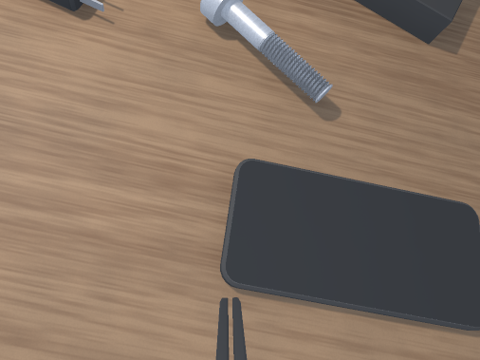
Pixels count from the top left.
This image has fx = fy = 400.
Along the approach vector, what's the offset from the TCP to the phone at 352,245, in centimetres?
11.1 cm
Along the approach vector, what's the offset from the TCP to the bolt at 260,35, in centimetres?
19.0 cm
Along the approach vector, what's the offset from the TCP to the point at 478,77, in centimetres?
22.5 cm
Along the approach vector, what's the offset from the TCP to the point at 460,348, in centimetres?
8.6 cm
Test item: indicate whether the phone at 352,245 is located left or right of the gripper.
right
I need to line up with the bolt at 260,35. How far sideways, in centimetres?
right by 2.2 cm
